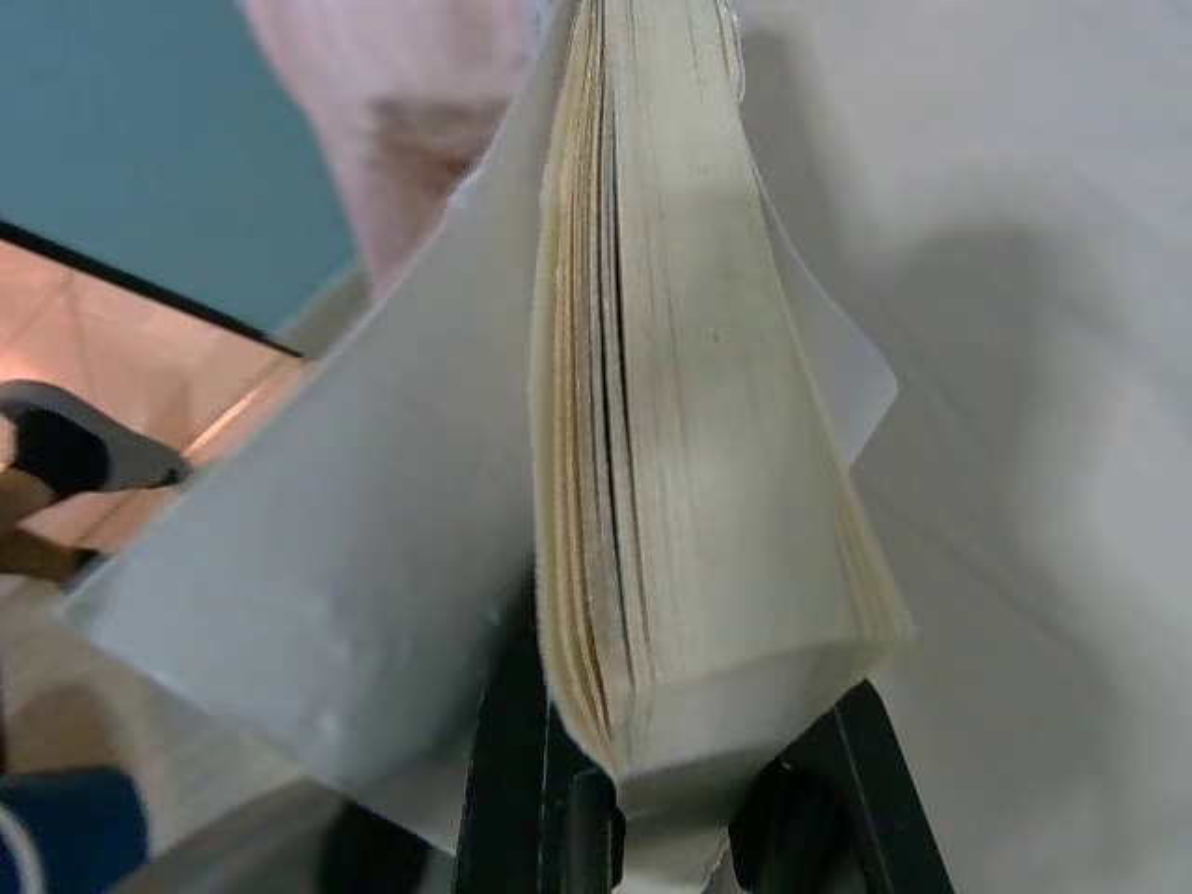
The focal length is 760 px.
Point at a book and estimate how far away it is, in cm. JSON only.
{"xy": [717, 596], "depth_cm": 5.9}
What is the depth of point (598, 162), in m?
0.082
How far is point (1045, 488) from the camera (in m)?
0.187
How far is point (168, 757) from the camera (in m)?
0.942
